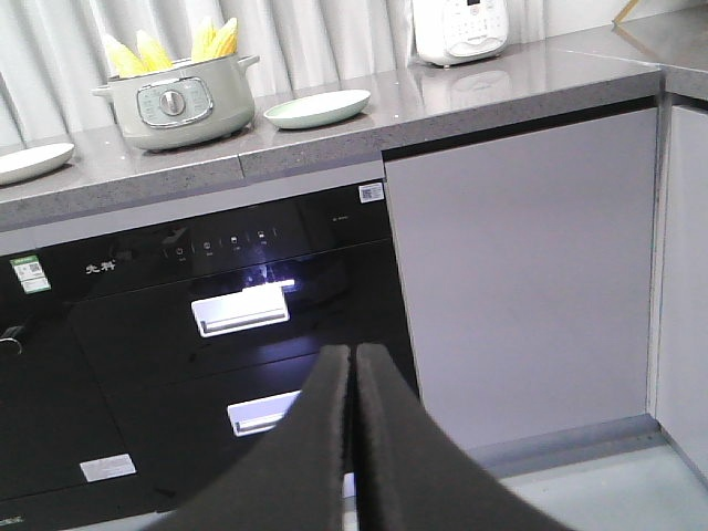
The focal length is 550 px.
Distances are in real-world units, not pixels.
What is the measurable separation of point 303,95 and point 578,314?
803 mm

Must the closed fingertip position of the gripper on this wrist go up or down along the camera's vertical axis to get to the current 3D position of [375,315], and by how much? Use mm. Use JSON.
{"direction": "down", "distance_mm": 94}

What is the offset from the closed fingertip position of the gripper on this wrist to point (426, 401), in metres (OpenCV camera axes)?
(0.150, 0.279, 1.014)

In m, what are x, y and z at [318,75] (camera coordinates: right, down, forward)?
(-0.094, -0.468, 1.471)

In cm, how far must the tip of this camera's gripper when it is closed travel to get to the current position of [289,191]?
82.5

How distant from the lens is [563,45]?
126.8cm

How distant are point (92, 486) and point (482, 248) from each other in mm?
926

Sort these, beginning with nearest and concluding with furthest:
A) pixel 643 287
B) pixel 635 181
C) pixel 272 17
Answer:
pixel 635 181 → pixel 643 287 → pixel 272 17

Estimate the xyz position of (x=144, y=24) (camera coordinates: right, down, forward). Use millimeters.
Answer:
(-523, -568, 1389)

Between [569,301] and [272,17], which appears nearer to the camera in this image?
[569,301]

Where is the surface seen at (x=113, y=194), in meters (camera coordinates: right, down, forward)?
(-0.385, -0.091, 0.889)

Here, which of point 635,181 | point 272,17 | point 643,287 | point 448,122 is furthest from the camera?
point 272,17

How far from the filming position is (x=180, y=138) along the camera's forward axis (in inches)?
37.75

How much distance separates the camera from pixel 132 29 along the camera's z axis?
139.3cm

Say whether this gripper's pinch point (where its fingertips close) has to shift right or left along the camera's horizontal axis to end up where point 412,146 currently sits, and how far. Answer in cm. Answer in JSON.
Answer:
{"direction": "right", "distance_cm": 9.7}

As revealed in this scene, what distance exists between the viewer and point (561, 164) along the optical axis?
0.94 metres

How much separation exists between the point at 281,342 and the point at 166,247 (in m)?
0.28

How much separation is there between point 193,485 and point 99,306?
0.45m

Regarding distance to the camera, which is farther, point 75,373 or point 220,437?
point 220,437

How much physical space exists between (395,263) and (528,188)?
265 mm

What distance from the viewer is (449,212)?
96.3cm

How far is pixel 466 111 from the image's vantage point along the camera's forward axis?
0.88 m

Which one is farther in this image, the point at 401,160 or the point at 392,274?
the point at 392,274

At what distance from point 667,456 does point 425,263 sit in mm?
715

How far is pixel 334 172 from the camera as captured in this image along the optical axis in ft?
3.02

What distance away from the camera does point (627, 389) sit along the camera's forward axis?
1164 millimetres

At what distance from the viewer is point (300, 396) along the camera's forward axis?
0.09 meters
